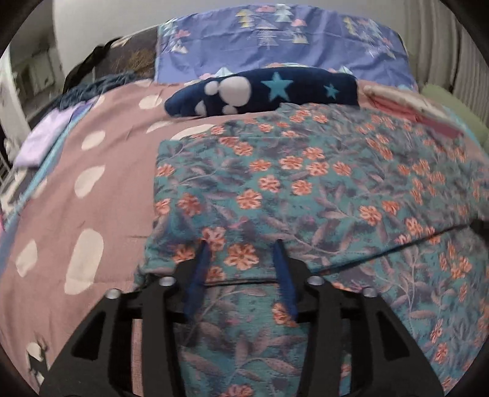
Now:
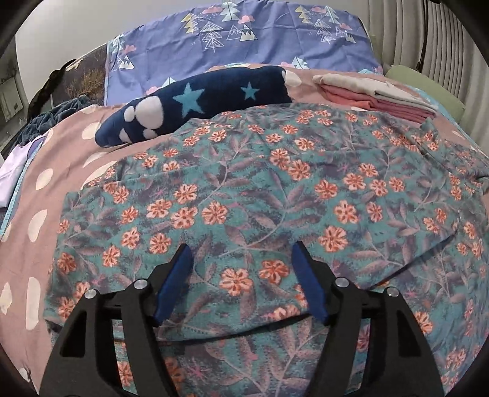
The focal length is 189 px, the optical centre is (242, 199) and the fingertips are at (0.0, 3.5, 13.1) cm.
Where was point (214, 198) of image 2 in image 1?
[339, 158]
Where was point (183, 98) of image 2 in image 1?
[272, 84]
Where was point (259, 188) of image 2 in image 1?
[367, 158]
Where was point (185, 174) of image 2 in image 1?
[309, 140]
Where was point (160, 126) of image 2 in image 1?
[244, 105]
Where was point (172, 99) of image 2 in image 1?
[260, 82]
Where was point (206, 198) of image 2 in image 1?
[332, 158]
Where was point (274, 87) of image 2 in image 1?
[350, 91]
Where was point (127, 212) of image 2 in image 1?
[257, 163]
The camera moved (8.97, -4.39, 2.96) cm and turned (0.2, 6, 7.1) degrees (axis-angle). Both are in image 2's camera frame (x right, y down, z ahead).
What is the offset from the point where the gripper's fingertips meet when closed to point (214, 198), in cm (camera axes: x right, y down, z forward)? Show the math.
Match in image 1: (339, 158)
Lens distortion: too large to triangulate
Estimated depth ≈ 13.8 cm
Right of the camera = (x - centre x) × depth / focal length = (214 - 242) × 13.8 / 189 = -2.0 cm
Down from the camera = (y - centre y) × depth / focal length = (198 - 199) × 13.8 / 189 = -0.1 cm
From the fingertips = (right, down, depth) - fingertips = (-2.0, -0.1, 13.8) - (0.0, 3.5, 13.1) = (-2.0, -3.6, 0.7) cm
Would the fingertips close on that exact spot? no
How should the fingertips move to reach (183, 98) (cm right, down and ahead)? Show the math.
Match in image 1: (272, 84)
Lens distortion: too large to triangulate
Estimated depth ≈ 25.6 cm
Right of the camera ≈ -9.2 cm
Down from the camera ≈ -15.8 cm
From the fingertips = (right, down, depth) - fingertips = (-9.2, -15.8, 25.6) - (0.0, 3.5, 13.1) = (-9.2, -19.3, 12.5) cm
Would the fingertips close on that exact spot? no
